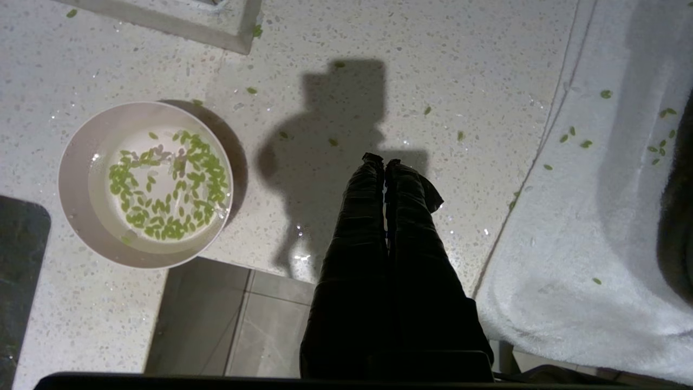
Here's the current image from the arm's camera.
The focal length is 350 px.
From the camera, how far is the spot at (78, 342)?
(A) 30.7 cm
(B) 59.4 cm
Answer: (A)
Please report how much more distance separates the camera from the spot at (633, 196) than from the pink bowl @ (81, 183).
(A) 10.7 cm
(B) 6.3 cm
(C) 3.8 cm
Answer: (B)
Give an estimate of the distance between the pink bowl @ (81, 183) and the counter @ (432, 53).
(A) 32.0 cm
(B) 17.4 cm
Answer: (A)
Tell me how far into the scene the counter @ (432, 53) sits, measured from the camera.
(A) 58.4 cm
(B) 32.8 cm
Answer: (B)
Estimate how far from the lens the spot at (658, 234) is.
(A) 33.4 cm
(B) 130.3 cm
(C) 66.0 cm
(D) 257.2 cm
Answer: (A)
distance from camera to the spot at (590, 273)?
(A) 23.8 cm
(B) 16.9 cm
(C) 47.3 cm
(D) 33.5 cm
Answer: (D)
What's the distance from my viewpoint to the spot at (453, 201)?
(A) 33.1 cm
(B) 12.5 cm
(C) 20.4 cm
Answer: (A)
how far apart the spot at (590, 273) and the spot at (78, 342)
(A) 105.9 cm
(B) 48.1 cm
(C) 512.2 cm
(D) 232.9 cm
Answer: (B)
